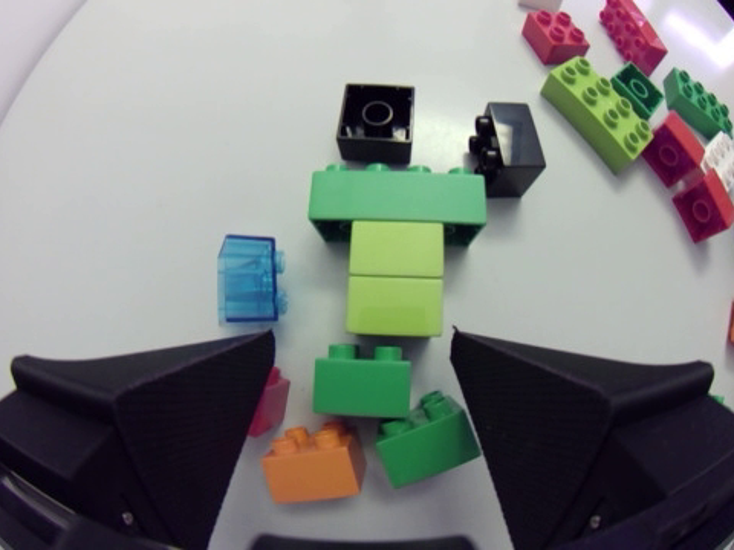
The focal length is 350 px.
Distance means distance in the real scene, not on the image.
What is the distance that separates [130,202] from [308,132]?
0.364ft

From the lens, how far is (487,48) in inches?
6.49

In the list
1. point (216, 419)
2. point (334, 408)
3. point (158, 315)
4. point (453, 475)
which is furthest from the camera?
point (158, 315)

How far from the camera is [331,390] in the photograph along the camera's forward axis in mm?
109

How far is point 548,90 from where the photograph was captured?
0.150 metres

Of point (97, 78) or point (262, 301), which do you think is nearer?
point (262, 301)

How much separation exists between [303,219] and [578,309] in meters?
0.132

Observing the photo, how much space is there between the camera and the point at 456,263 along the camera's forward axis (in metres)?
0.144

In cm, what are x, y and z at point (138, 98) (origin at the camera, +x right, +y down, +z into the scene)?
(-15.9, -11.9, 17.9)

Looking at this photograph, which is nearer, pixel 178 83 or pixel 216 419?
pixel 216 419

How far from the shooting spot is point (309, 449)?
108 mm

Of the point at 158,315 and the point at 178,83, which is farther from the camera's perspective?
the point at 178,83

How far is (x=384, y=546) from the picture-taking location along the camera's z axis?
0.123 m

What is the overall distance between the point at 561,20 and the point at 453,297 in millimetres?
182

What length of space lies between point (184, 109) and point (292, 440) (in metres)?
0.189

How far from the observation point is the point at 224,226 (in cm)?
15.5

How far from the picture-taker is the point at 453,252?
5.72 inches

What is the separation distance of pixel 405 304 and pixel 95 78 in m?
0.310

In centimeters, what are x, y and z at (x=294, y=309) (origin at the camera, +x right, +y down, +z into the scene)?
(-3.1, 1.5, 14.6)

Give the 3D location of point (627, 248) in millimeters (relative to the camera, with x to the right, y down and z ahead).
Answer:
(131, -11, 139)

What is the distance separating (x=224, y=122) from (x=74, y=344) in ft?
0.528

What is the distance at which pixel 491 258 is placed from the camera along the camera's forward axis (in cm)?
14.3

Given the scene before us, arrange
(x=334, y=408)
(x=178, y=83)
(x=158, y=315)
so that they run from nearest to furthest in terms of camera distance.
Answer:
1. (x=334, y=408)
2. (x=158, y=315)
3. (x=178, y=83)
